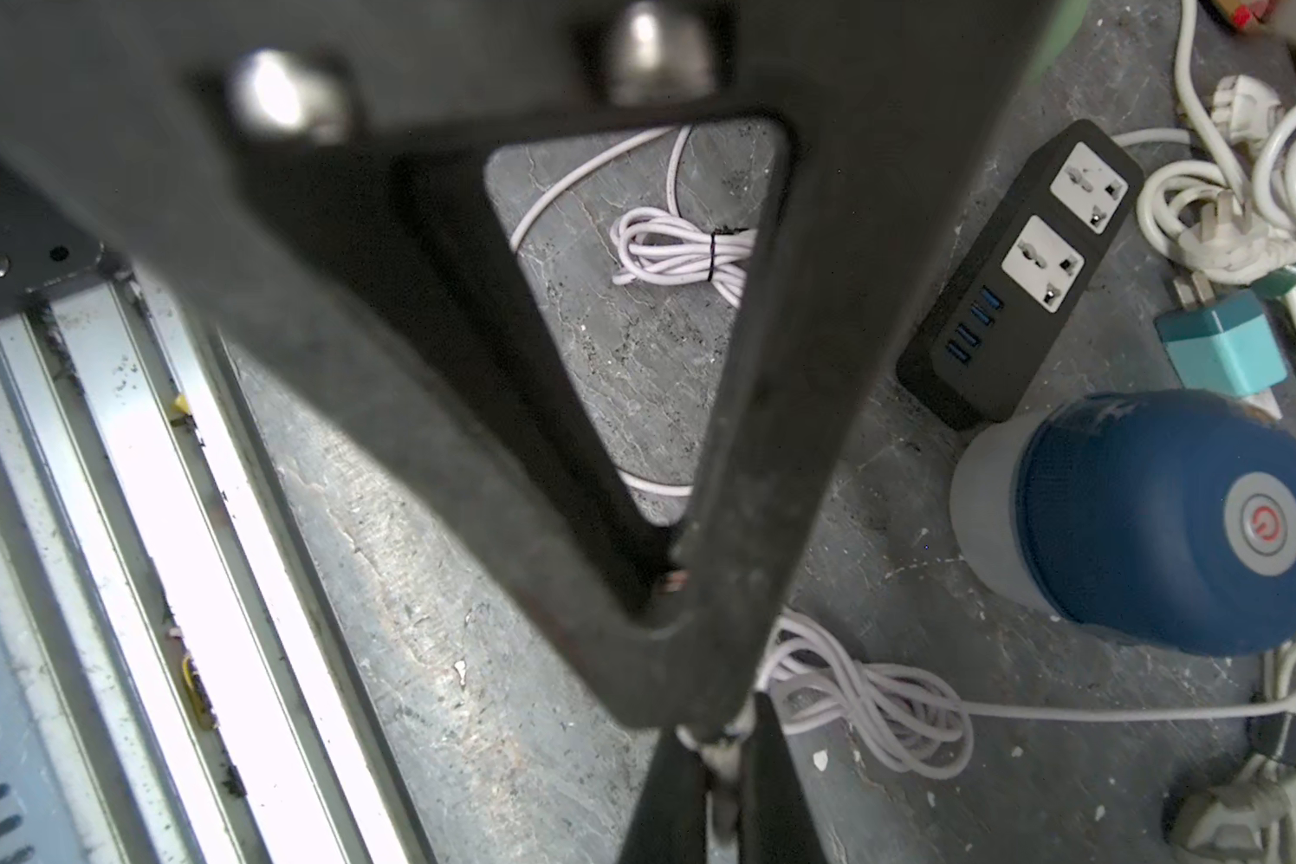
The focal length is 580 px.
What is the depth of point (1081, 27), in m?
0.344
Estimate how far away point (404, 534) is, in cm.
24.0
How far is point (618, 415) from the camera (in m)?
0.261
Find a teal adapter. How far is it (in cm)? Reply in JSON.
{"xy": [1219, 341], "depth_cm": 29.0}
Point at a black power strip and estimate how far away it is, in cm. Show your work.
Pixel: (1020, 268)
Opposite edges: (937, 415), (1111, 140)
Apparent size = √((1111 - 937)² + (415 - 140)²) = 325 px
Physical size ≈ 16.2 cm
Distance = focal length · physical size / apparent size = 580 · 16.2 / 325 = 28.9 cm
